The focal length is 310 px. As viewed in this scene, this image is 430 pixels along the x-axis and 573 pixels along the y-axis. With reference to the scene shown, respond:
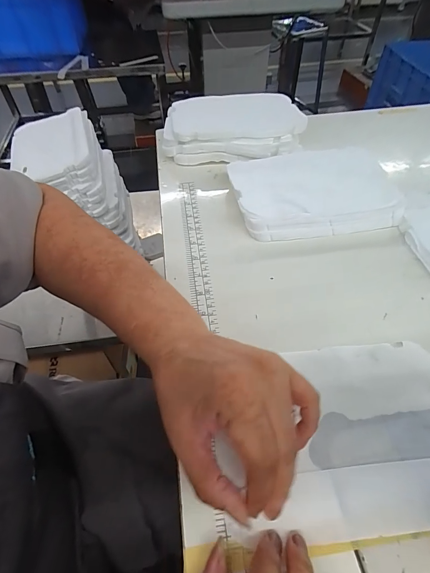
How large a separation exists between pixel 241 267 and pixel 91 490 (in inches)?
10.08

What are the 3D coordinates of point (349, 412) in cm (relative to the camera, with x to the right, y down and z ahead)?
(10.6, 9.9, 24.6)

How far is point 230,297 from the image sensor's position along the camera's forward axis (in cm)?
31.8

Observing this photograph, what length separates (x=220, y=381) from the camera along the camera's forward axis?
6.79 inches

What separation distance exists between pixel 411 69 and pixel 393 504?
78.39 inches

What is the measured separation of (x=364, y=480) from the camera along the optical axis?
215 mm

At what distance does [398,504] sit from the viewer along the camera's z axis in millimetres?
207

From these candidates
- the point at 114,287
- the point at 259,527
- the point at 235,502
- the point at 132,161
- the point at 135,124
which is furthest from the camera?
the point at 135,124

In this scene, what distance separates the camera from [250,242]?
1.201 feet

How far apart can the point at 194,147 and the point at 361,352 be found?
0.352m

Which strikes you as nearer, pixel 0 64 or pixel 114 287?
pixel 114 287

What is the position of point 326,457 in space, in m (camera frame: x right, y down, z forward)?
(0.081, 0.124, 0.225)

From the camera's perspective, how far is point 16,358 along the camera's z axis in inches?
9.11

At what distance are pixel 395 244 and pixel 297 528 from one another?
0.300 meters

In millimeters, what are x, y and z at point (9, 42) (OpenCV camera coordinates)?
(-709, -841, 1070)

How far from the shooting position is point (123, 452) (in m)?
0.300

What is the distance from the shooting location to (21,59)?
113.0cm

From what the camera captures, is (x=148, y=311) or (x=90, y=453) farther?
(x=90, y=453)

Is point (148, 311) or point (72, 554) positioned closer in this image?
point (148, 311)

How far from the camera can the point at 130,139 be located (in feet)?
6.783

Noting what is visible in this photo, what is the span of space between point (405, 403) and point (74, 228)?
0.315 meters

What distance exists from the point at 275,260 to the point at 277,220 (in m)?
0.047

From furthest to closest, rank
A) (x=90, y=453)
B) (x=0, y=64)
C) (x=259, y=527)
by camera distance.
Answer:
(x=0, y=64) > (x=90, y=453) > (x=259, y=527)
